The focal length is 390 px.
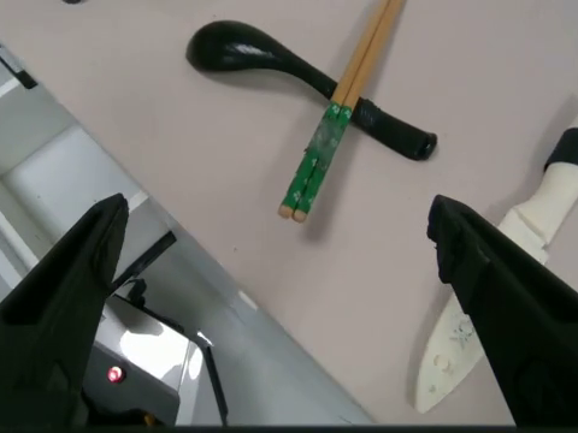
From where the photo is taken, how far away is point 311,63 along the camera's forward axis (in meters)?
0.24

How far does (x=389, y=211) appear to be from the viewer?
214mm

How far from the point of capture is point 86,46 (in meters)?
0.24

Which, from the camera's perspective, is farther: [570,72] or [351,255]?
[570,72]

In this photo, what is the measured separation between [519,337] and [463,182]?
0.496 ft

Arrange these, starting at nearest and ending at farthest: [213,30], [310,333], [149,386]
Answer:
[310,333]
[213,30]
[149,386]

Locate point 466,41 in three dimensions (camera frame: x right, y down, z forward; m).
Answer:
(0.111, -0.111, 0.256)

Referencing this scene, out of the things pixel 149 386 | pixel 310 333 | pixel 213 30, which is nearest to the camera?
pixel 310 333

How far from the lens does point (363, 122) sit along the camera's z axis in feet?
0.73

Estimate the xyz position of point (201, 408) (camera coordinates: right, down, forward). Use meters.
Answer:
(-0.192, 0.420, 0.836)

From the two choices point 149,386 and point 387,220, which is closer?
point 387,220

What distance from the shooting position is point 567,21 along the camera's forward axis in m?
0.27

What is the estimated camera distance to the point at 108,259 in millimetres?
101

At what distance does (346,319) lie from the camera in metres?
0.19

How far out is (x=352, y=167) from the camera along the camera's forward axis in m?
0.22

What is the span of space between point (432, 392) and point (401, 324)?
0.03m

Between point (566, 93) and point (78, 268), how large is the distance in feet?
0.91

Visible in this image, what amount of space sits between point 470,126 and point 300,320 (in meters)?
0.15

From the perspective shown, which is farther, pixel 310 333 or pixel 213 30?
pixel 213 30

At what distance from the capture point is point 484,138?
232 mm

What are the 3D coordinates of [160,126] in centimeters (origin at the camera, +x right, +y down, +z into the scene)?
(-7.6, -5.3, 22.6)

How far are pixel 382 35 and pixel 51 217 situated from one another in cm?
60.6

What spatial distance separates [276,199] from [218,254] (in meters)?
0.04
